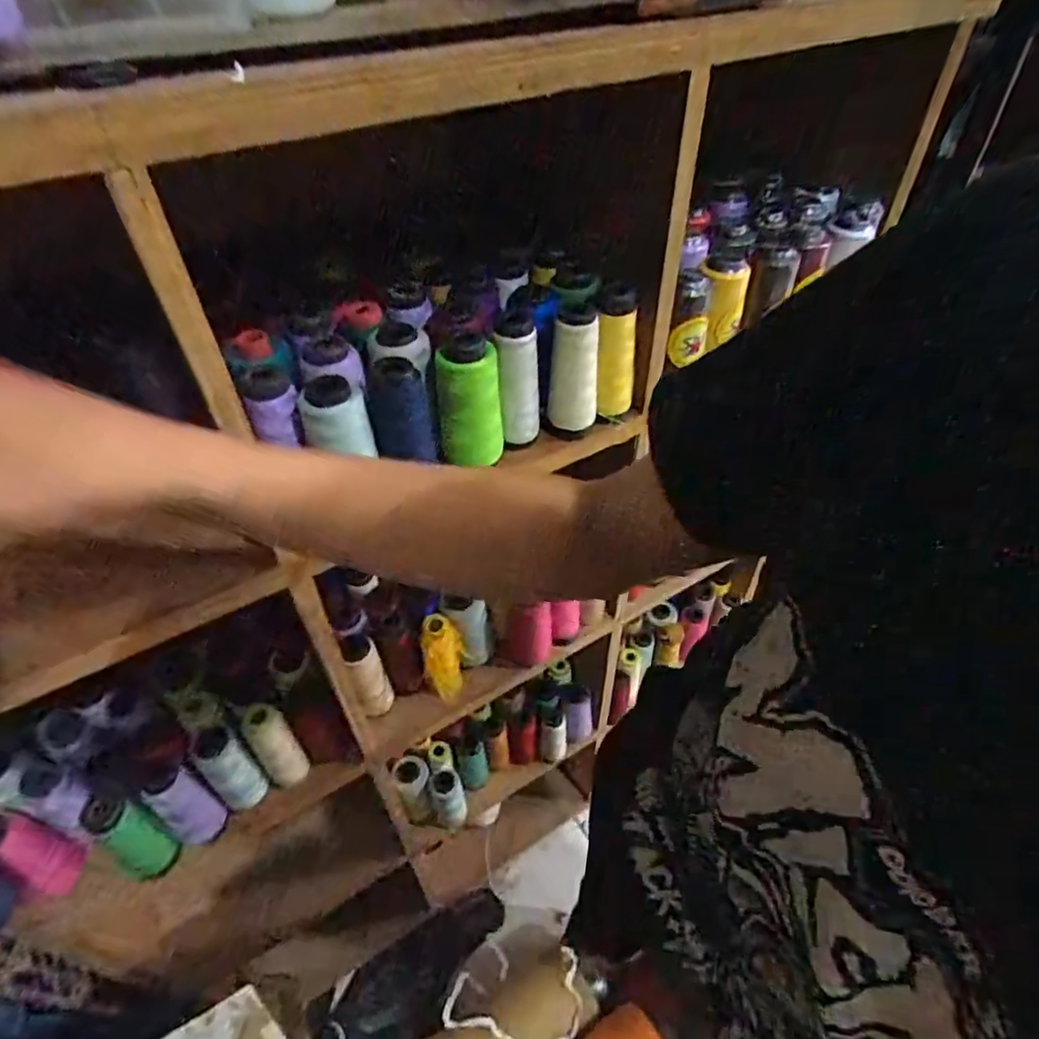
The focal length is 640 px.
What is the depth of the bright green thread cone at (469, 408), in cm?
50.0
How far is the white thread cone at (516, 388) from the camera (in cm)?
52.0
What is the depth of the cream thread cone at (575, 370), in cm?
53.4
